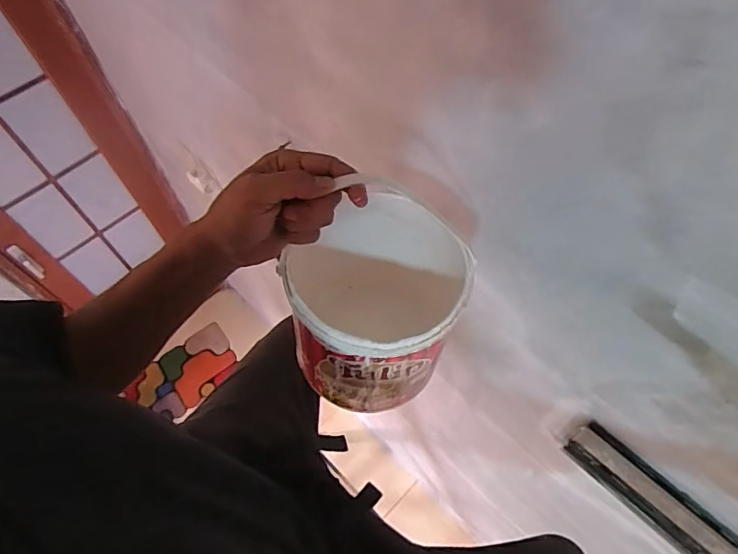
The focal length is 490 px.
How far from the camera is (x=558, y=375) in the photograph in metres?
0.701

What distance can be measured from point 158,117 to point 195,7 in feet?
2.616

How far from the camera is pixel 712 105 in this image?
332mm

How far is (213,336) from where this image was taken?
224.4 cm

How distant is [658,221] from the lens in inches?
16.70

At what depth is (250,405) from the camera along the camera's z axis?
0.625 metres

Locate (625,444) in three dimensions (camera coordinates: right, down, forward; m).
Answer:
(0.357, 0.232, 0.687)

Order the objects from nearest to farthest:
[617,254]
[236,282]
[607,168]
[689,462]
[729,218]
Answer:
[729,218] → [607,168] → [617,254] → [689,462] → [236,282]

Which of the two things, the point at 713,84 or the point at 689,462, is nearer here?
the point at 713,84

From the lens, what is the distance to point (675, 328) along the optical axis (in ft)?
1.589

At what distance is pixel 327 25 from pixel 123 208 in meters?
1.460

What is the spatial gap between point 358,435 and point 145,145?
4.381 ft

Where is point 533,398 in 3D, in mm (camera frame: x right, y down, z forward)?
(266, 196, 799)

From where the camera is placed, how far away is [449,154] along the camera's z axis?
56.7 centimetres

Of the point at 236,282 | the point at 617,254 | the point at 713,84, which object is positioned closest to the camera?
the point at 713,84

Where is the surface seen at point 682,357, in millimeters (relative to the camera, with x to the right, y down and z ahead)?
(322, 83, 508)

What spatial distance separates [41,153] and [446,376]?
4.368 feet

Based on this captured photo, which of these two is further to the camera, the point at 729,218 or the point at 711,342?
the point at 711,342

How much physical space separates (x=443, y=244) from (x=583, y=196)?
0.146 metres

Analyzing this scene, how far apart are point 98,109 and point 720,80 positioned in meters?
1.638

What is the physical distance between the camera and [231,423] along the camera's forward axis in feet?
1.927

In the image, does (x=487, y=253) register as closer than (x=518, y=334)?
Yes

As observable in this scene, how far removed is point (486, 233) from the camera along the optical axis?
609 millimetres
